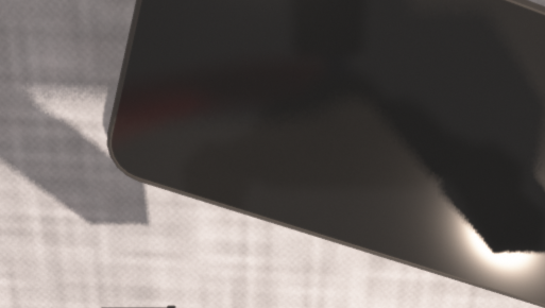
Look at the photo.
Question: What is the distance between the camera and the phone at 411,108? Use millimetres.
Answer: Maybe 99 mm.

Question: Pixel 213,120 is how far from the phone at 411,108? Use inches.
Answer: 1.9 in or so.

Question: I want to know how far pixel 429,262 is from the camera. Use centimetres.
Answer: Approximately 11.1 cm.

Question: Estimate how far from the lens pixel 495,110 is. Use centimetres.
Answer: The depth is 9.6 cm.

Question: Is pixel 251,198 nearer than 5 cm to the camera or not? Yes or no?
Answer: no

